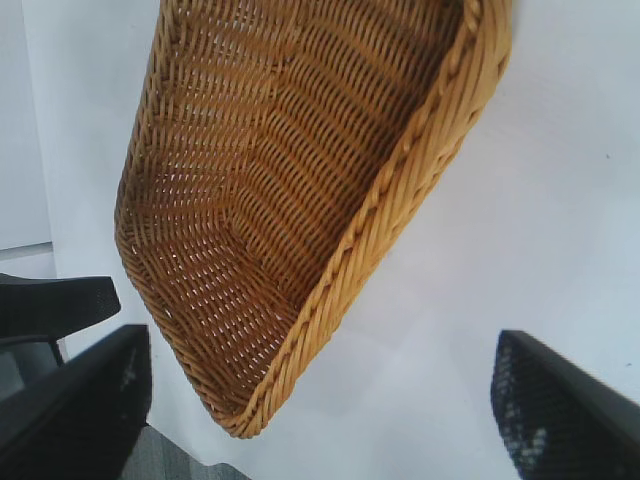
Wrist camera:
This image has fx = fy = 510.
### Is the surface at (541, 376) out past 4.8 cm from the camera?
Yes

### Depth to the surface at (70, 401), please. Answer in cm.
Around 8.5 cm

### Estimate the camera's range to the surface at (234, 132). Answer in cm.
Around 36.0 cm

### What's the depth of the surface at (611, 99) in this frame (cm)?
Around 22.7 cm

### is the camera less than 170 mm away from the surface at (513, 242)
No

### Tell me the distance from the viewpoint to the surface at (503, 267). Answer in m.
Around 0.266 m

